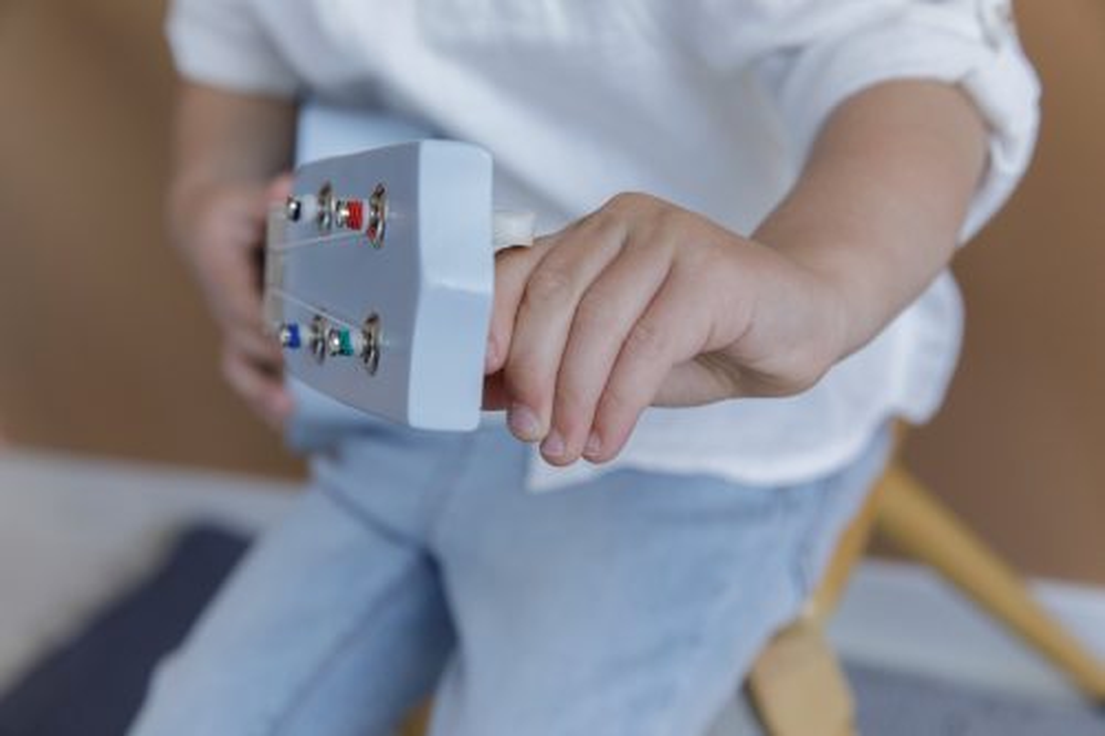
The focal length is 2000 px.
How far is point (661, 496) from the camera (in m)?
0.713
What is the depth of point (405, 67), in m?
0.727
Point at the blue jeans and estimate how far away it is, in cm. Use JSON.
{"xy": [498, 595], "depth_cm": 71.3}
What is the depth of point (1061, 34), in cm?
87.3
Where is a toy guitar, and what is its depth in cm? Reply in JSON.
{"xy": [390, 279], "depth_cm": 48.3}
